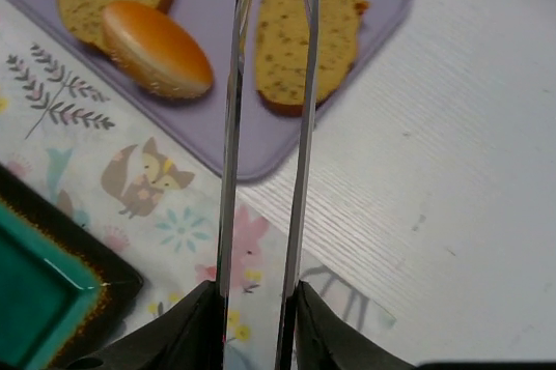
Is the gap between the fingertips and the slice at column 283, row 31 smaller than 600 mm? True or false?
true
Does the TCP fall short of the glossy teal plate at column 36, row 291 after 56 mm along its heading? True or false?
true
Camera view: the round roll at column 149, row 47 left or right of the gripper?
left
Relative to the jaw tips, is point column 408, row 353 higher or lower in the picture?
lower
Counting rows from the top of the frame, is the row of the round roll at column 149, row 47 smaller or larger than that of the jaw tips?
smaller
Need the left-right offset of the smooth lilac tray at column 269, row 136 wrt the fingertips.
2 mm right
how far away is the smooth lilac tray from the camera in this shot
roughly 318 mm
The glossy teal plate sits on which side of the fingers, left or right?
left
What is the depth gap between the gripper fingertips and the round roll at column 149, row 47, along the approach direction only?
roughly 191 mm
